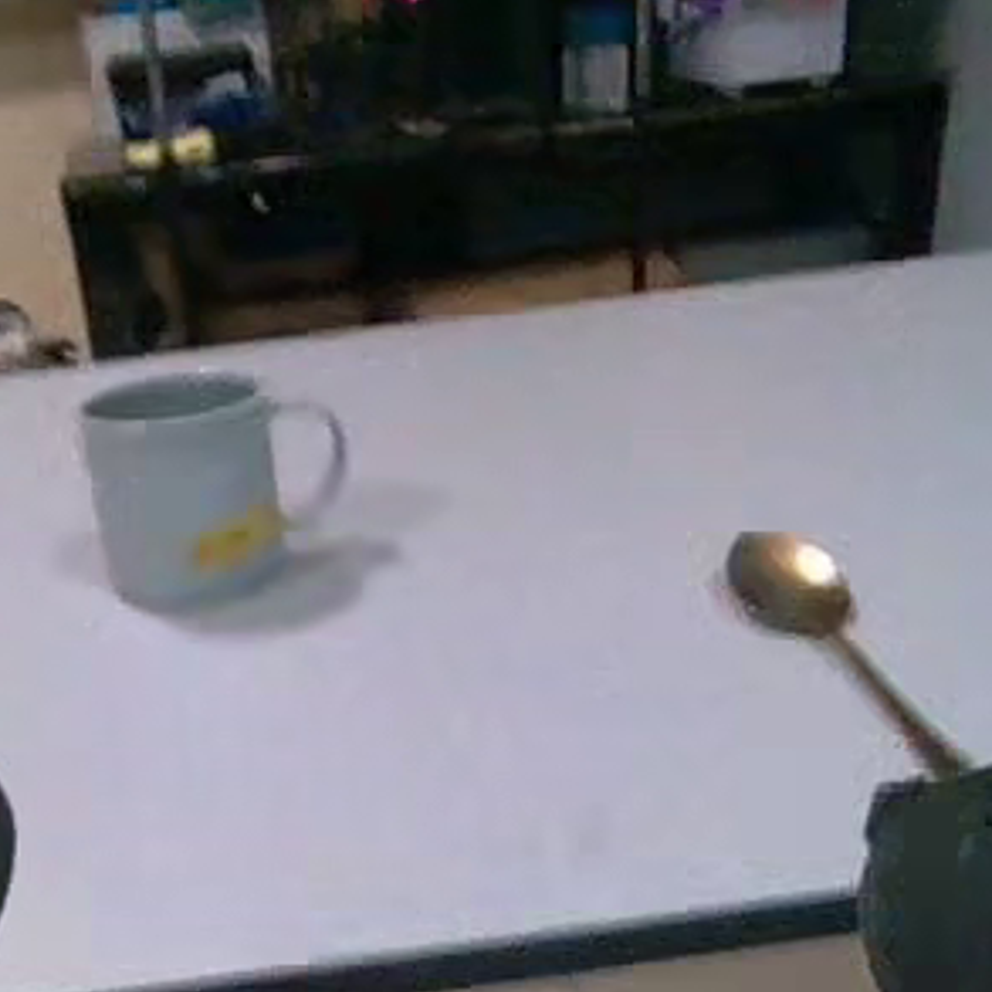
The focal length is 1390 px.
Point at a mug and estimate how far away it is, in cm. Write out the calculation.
Position in the image: (191, 482)
Edges: (201, 372), (235, 593)
Span in the image = √((235 - 201)² + (593 - 372)²) = 224 px
True span ≈ 9.6 cm
Depth = focal length · true span / span in the image = 1390 · 9.6 / 224 = 59.6 cm
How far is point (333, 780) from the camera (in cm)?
45.0
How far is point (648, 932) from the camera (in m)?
0.374
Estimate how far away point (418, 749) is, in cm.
46.2
